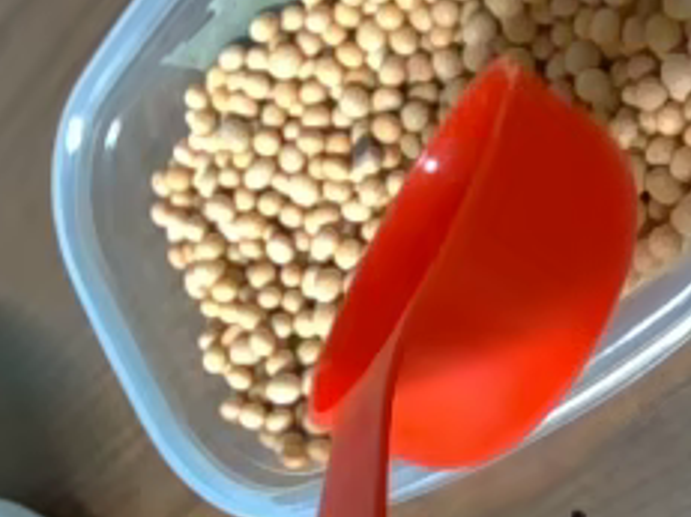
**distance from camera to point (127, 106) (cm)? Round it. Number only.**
23

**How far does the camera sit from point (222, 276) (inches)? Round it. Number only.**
9

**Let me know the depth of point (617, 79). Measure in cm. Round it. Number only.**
18

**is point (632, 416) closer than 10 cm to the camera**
no

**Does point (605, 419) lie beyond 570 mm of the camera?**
no

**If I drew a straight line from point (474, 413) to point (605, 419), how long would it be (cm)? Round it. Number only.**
11

